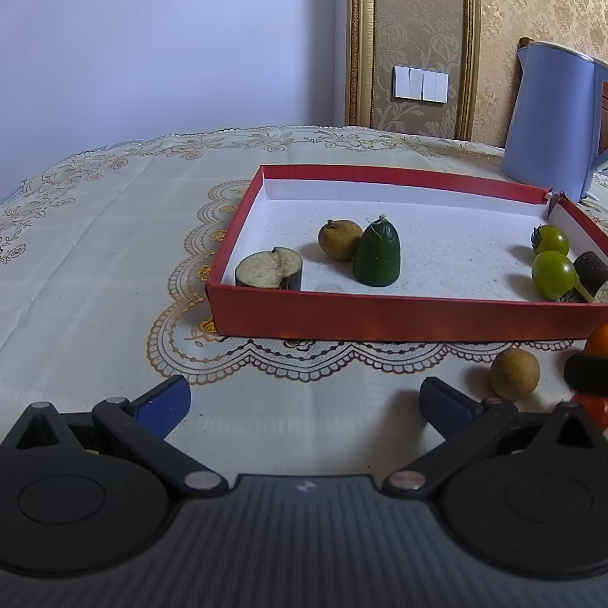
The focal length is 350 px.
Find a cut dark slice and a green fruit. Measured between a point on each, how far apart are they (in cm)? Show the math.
Cut dark slice: at (277, 269), depth ~ 16.9 cm
Green fruit: at (376, 264), depth ~ 20.4 cm
Gap in the image plane ~ 5.6 cm
Depth gap = 20.4 - 16.9 = 3.5 cm
Distance = sqrt(gap in the image plane**2 + depth gap**2) = sqrt(5.6**2 + 3.5**2) = 6.6 cm
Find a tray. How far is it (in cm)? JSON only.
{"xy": [464, 285], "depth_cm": 21.4}
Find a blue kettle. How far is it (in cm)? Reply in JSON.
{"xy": [555, 123], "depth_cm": 34.0}
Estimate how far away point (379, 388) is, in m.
0.153
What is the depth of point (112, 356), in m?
0.164
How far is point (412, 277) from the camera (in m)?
0.220
